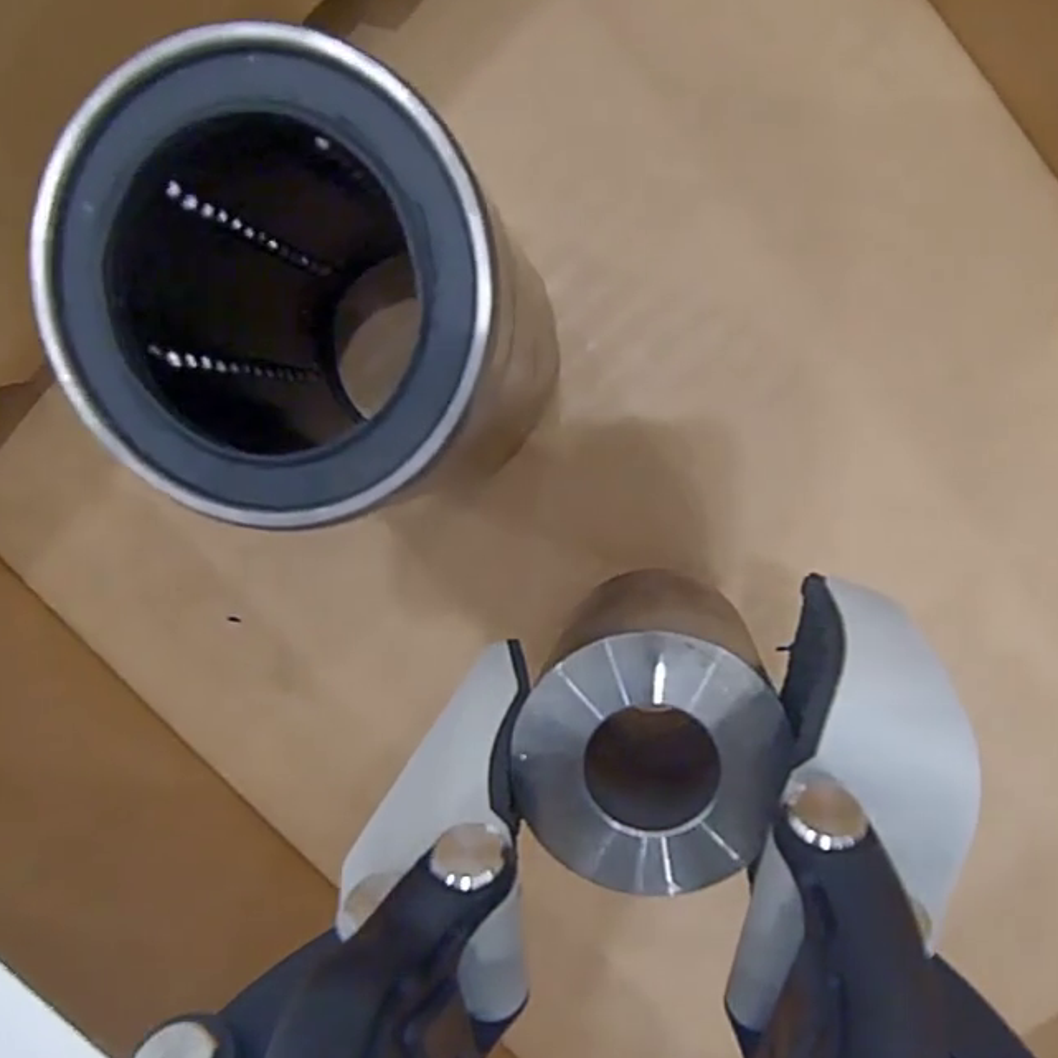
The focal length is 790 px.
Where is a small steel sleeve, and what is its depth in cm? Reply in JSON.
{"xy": [647, 779], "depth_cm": 10.9}
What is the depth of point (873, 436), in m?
0.145
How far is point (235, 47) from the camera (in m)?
0.075
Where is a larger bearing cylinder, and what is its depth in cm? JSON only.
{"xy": [264, 276], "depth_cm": 11.1}
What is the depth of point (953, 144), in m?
0.132
